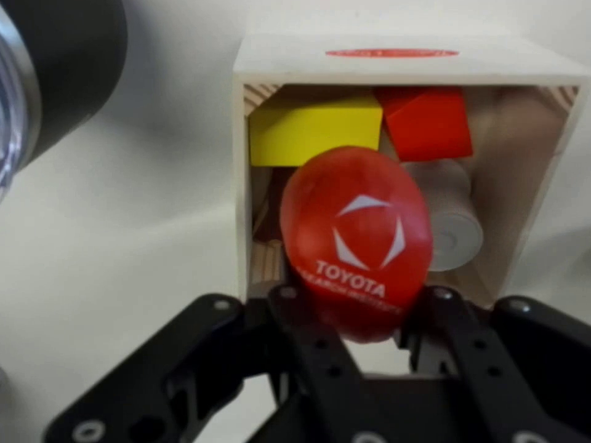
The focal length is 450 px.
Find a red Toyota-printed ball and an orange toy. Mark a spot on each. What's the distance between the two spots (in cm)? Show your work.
Red Toyota-printed ball: pixel (356, 231), depth ≈ 12.6 cm
Orange toy: pixel (425, 119), depth ≈ 18.6 cm
Offset across the image ≈ 6.2 cm
Depth offset = 18.6 - 12.6 = 6.0 cm
Straight-line distance = √(offset across the image² + depth offset²) = √(6.2² + 6.0²) = 8.6 cm
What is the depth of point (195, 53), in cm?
22.0
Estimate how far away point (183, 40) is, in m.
0.217
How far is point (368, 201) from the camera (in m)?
0.127
